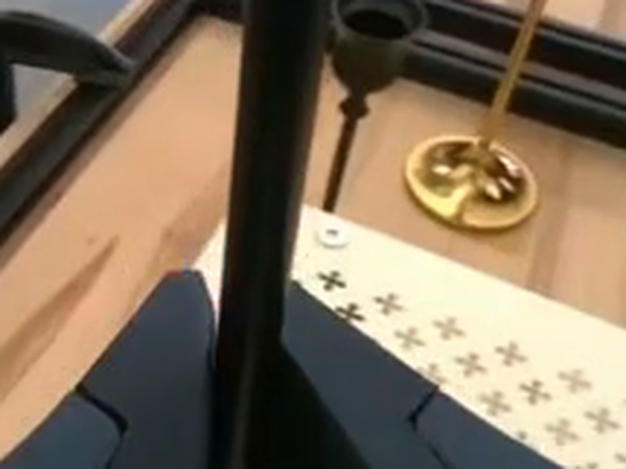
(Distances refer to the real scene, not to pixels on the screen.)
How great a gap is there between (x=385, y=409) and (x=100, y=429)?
22 millimetres

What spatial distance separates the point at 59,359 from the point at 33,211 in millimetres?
90

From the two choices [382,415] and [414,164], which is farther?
[414,164]

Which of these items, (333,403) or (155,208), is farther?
(155,208)

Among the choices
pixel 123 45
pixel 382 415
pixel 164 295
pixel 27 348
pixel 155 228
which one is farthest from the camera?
pixel 123 45

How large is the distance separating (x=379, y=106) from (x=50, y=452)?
1.689ft

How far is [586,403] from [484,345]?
0.027 metres

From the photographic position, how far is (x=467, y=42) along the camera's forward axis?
61.0 centimetres

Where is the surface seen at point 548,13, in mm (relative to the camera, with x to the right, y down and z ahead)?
(150, -144, 637)

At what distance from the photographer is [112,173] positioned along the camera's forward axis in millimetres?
501

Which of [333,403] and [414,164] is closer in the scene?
[333,403]

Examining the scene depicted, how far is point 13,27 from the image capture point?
0.489 m

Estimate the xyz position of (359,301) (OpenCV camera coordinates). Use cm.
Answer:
(1.1, 1.8, 26.2)

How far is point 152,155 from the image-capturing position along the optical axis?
0.515 m

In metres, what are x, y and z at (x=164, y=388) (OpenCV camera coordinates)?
(-0.012, 0.012, 0.076)

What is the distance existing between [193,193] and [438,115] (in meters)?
0.160

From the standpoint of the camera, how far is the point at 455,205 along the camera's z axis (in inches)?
20.16

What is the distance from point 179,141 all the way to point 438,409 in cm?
46.1

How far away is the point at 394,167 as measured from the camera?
53.5 cm

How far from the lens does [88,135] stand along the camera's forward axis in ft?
1.659

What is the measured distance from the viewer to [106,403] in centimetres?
7.3

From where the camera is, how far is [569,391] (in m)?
0.254

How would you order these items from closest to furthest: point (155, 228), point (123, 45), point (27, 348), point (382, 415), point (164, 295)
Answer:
point (382, 415)
point (164, 295)
point (27, 348)
point (155, 228)
point (123, 45)
